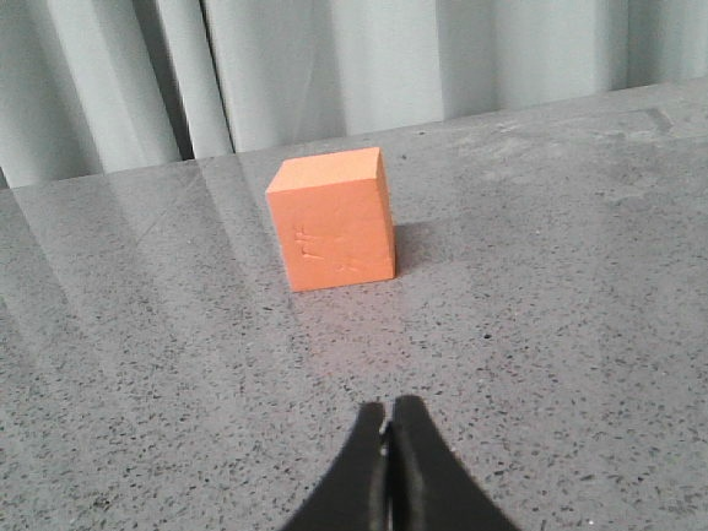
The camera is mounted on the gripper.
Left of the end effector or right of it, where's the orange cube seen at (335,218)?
left
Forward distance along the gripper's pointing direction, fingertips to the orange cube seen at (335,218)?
0.216 m
